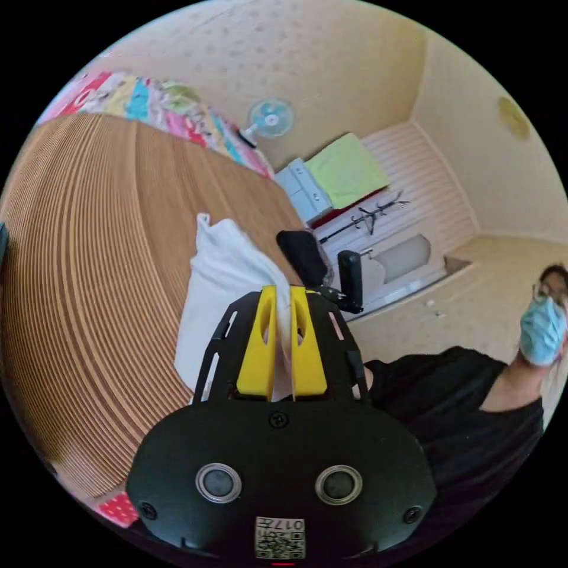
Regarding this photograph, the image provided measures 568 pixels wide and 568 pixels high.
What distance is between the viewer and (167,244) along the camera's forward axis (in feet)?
0.89

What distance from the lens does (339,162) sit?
180.7 centimetres

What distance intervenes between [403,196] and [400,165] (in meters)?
0.55

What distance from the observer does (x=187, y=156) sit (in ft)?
1.34

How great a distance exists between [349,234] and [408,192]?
1.15 m

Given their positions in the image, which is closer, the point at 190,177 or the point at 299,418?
the point at 299,418

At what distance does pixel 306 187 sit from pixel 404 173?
5.147 ft

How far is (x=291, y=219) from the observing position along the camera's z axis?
1022 millimetres

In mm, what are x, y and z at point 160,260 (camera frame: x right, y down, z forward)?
(-226, -51, 249)

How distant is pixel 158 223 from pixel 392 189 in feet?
9.02

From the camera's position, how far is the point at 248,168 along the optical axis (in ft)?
2.70

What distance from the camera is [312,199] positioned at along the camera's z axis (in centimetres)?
196.2

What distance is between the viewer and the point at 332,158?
1824 millimetres

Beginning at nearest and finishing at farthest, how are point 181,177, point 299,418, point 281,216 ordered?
point 299,418 → point 181,177 → point 281,216

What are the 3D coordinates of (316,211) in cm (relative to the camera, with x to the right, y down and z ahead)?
(39.6, -99.4, 199.1)

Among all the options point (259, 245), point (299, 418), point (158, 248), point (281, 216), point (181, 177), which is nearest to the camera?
point (299, 418)

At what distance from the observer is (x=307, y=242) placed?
896 millimetres

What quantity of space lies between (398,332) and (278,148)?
237.1cm

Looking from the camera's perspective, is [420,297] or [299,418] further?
[420,297]

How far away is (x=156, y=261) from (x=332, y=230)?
96.65 inches

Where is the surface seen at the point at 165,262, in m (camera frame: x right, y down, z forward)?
(-0.219, -0.048, 0.258)

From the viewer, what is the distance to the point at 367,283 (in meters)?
2.33

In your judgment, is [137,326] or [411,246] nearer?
[137,326]
